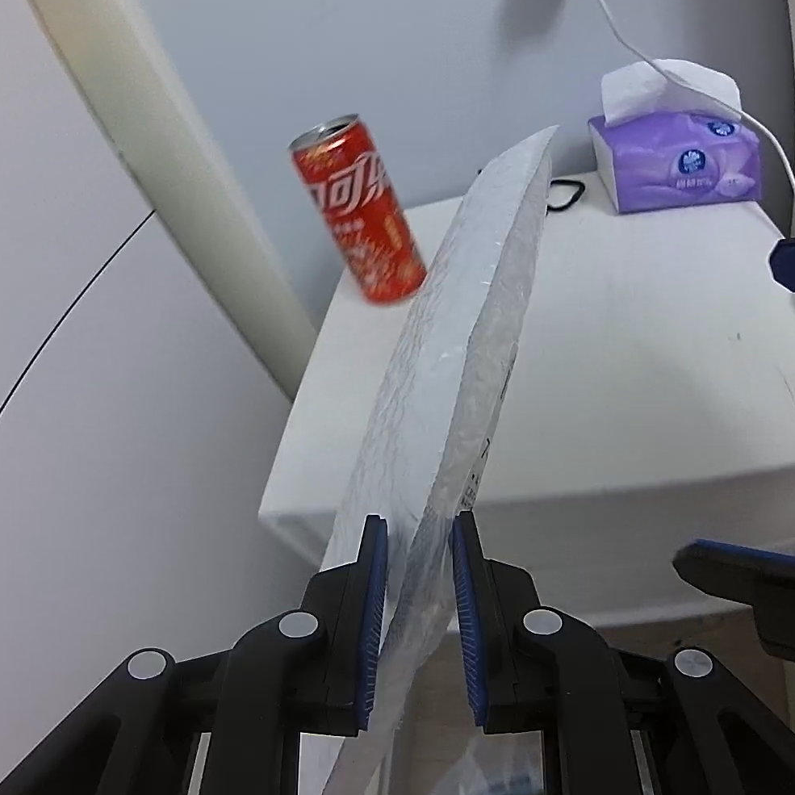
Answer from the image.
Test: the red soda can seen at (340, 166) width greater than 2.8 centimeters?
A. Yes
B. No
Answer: A. Yes
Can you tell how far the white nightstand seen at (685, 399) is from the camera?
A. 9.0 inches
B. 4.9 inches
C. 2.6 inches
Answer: A. 9.0 inches
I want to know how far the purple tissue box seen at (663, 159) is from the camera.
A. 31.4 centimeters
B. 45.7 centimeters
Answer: A. 31.4 centimeters
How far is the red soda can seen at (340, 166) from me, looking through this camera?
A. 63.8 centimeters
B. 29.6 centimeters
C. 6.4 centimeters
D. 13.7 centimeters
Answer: B. 29.6 centimeters
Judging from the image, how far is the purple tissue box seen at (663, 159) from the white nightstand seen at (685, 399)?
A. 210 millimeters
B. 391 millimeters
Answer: A. 210 millimeters
